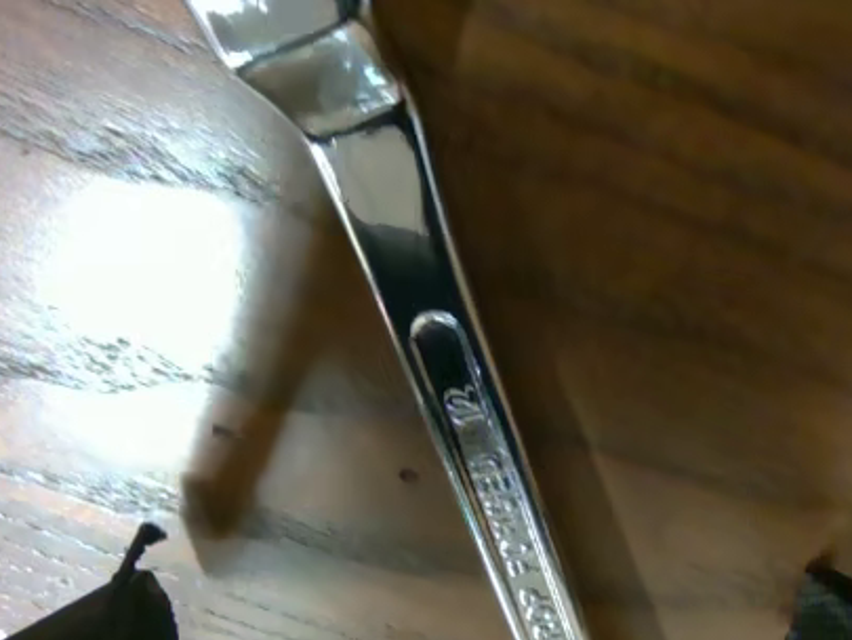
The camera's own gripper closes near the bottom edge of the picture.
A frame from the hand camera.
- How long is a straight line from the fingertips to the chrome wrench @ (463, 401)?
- 3.5 cm
